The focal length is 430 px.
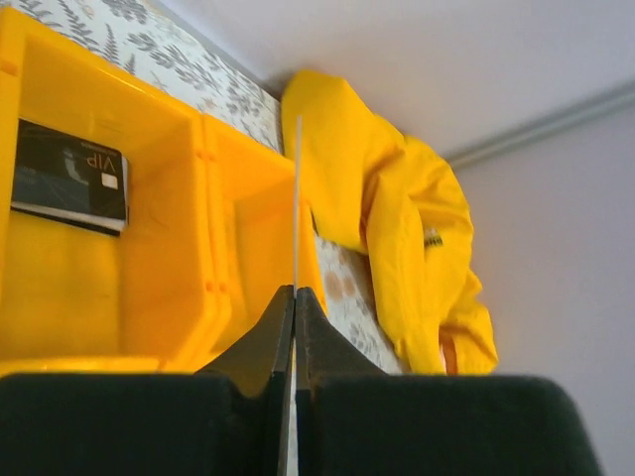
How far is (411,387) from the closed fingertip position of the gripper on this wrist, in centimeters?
11.7

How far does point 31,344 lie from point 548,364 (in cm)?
66.8

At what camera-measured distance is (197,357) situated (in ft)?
0.792

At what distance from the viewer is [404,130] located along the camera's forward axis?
70.4 cm

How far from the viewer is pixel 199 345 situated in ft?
0.795

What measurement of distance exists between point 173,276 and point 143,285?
0.028 m

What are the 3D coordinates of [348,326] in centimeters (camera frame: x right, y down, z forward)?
(3.8, 10.9, 52.3)

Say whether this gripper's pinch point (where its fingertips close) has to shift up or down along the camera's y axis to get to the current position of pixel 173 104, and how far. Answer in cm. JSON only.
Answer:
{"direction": "up", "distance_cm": 10.4}

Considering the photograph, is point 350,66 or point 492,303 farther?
point 492,303

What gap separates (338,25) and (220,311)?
0.378 m

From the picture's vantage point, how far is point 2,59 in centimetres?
18.0

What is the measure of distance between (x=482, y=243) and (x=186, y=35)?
56.7 cm

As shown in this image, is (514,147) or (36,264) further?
(514,147)

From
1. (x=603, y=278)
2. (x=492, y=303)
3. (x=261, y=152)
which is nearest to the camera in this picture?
(x=261, y=152)

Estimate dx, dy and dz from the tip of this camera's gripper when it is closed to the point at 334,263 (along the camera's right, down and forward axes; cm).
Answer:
(2.9, 1.2, 39.1)

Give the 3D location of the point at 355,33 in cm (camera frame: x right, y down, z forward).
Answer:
(4.4, -23.7, 49.5)

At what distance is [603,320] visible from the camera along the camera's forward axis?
2.034ft

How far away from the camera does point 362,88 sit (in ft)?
1.937

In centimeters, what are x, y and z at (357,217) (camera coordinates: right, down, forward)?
(5.0, -2.5, 53.5)

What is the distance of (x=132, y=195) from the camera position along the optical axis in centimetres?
29.5

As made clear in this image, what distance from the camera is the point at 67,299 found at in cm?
24.7

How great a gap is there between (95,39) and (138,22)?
0.207 ft

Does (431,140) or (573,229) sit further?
(431,140)

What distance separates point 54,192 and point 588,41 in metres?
0.623

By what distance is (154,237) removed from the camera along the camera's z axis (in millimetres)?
274

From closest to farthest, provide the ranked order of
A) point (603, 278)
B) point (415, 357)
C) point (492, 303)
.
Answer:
point (415, 357)
point (603, 278)
point (492, 303)

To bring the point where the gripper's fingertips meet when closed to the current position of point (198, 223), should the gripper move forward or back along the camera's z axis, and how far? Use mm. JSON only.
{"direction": "forward", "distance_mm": 106}
